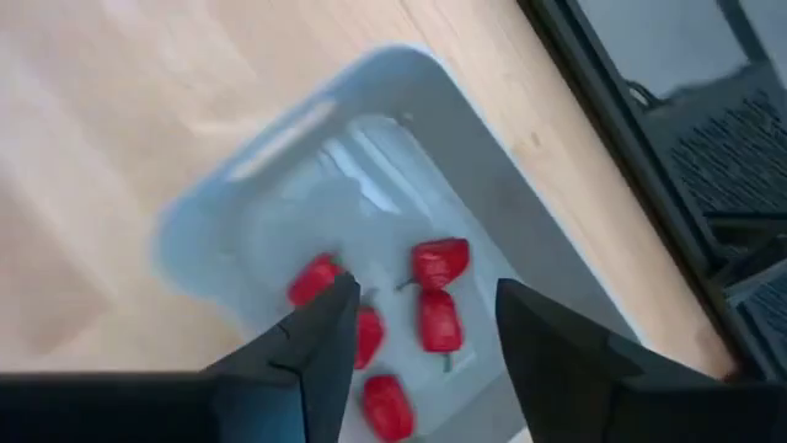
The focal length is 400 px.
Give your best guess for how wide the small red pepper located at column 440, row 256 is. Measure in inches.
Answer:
Around 1.3 inches
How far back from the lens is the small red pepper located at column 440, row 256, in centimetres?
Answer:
Around 23.0 centimetres
